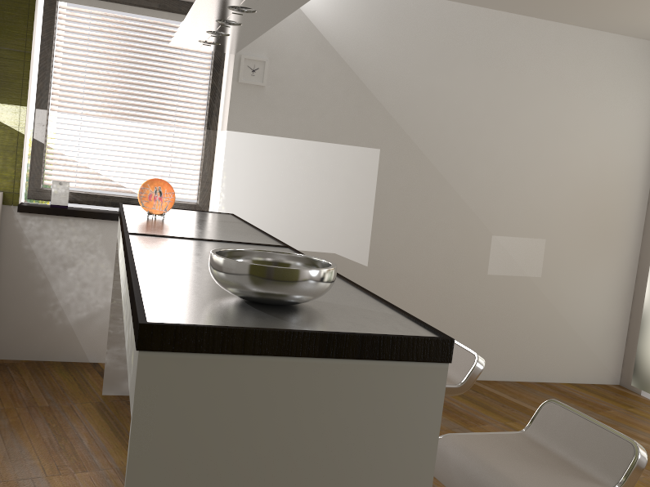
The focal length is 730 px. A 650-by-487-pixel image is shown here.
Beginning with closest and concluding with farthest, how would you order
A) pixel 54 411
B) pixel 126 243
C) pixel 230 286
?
pixel 230 286
pixel 126 243
pixel 54 411

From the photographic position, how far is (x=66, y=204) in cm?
467

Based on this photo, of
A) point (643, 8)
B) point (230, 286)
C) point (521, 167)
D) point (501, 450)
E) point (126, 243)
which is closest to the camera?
point (230, 286)

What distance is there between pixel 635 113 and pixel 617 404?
2243 mm

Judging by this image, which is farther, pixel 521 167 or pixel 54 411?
pixel 521 167

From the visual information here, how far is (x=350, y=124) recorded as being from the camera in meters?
5.03

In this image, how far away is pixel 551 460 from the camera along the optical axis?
2.02m

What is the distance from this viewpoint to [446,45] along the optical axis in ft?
16.9

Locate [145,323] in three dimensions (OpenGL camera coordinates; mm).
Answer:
(-339, -152, -1374)

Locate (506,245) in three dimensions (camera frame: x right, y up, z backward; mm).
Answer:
(1376, -15, -5507)

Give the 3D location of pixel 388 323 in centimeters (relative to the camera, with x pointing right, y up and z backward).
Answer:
(15, -18, -166)

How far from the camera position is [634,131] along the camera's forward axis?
18.7ft

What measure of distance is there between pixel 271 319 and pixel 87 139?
3.72 meters

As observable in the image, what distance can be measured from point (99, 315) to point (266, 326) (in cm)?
363

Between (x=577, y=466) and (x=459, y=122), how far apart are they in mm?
3610

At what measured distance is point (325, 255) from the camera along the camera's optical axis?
16.7 ft

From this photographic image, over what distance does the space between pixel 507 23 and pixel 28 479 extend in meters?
4.27

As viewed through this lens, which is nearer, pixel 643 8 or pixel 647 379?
pixel 643 8

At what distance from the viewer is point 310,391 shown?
58.6 inches

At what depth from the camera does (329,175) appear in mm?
5037

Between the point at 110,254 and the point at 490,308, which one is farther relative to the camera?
the point at 490,308

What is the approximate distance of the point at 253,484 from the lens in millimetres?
1480

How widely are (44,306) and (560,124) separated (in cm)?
393
